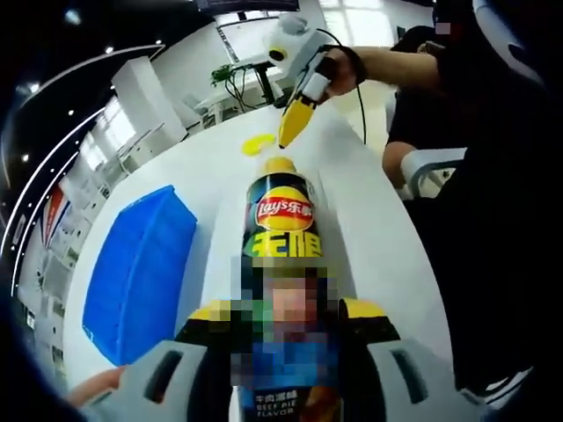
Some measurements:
depth to the white table at column 369, row 238 ... 17 cm
distance camera to the can at column 283, row 230 ... 12 cm
depth order the point at column 150, row 288 vs the point at column 186, row 113 - farther ... The point at column 186, row 113
